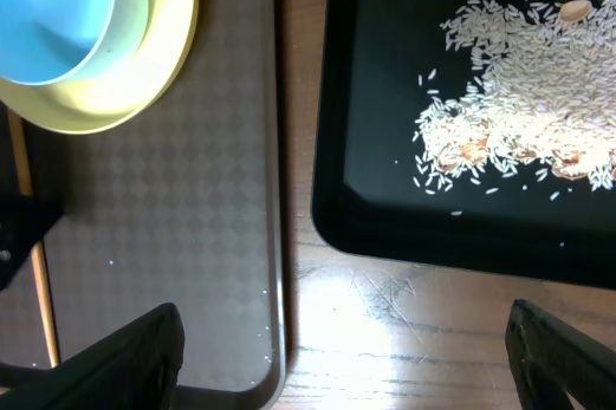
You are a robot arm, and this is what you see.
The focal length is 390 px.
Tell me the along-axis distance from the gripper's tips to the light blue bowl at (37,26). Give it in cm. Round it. That'd be 22 cm.
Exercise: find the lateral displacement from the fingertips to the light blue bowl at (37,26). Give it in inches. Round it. 8 in to the left.
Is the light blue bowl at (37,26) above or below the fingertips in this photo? The light blue bowl at (37,26) appears above the fingertips in the photo.
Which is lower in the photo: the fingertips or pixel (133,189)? The fingertips are lower in the photo.
